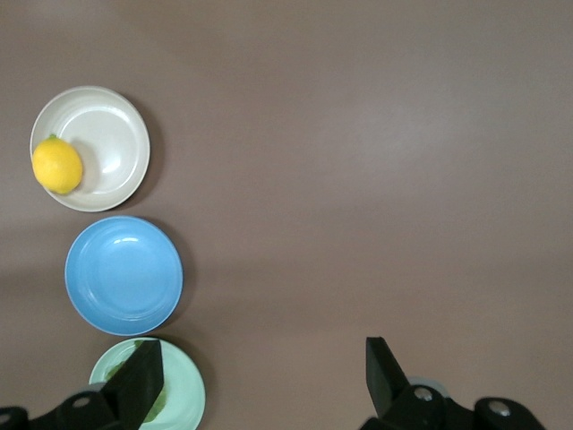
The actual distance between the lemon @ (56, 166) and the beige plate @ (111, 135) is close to 8.2 cm.
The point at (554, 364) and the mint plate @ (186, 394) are 55.4 cm apart.
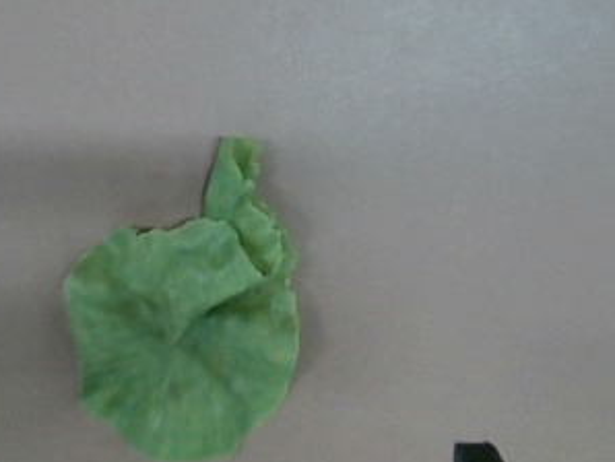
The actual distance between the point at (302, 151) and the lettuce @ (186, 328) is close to 8.6 cm.
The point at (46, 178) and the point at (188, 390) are 10.5 cm apart.
